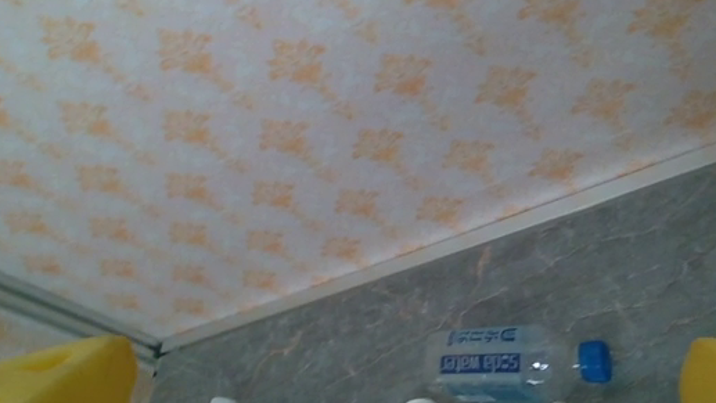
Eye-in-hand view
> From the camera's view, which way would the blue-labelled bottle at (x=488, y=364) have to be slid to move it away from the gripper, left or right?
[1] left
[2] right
2
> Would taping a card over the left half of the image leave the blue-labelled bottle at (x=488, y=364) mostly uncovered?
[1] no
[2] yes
2
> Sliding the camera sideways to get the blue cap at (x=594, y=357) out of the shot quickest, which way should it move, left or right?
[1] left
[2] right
1
